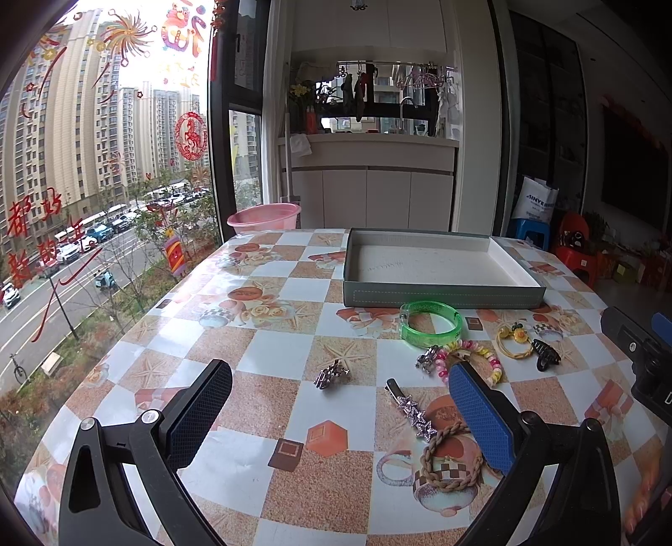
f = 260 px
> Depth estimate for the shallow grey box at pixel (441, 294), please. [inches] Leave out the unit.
11.6
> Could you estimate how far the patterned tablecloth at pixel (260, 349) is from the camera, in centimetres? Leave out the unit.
25.1
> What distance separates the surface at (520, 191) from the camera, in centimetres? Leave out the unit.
136.2
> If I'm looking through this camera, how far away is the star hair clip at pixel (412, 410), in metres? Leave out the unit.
0.176
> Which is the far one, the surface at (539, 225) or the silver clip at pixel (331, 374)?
surface at (539, 225)
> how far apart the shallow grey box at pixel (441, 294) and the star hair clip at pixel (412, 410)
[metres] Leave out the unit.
0.161
